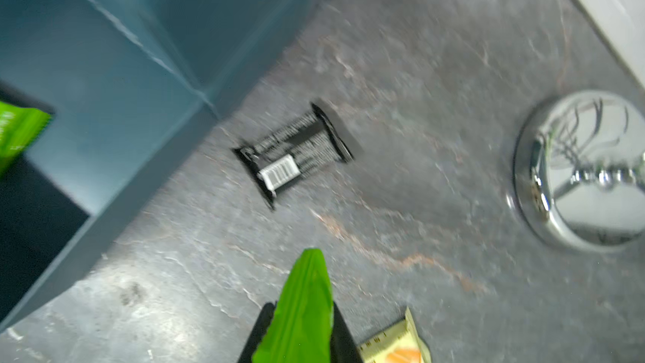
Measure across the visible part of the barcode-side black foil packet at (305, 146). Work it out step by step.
Real size ≈ 8.8 cm
Endpoints: (253, 179), (343, 123)
Size in pixels = √((343 − 253)² + (179 − 123)²) = 106 px
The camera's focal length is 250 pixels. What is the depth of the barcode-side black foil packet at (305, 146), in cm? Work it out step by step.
Depth = focal length × real size / size in pixels = 250 × 8.8 / 106 = 20.8 cm
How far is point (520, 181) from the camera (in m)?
0.239
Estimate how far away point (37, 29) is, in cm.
17.8
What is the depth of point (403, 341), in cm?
20.6
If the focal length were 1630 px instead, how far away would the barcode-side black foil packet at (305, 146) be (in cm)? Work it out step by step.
Depth = focal length × real size / size in pixels = 1630 × 8.8 / 106 = 135.3 cm
